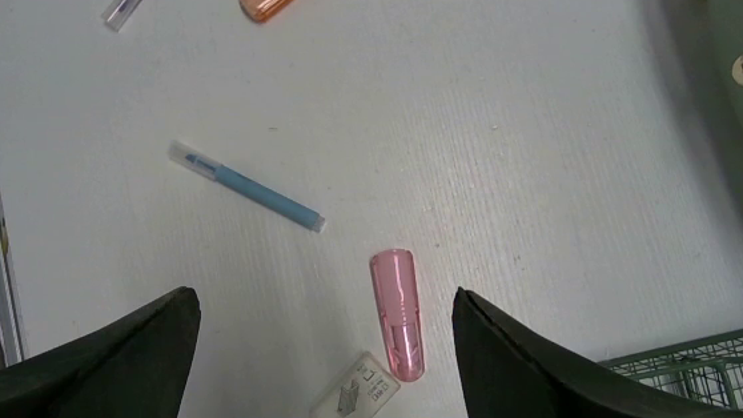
Q: Viewed upside down, would the pink cap at pixel (392, 268) look lower in the photo than the blue pen at pixel (181, 155)?
A: No
Q: Does the left side of the frame lie nearer to the blue pen at pixel (181, 155) than the right side does?
A: Yes
Q: A list of the two items meant to run from left to right was accidentally written right to left. Which item heads that mistaken list, the blue pen at pixel (181, 155) or the pink cap at pixel (392, 268)?
A: The pink cap
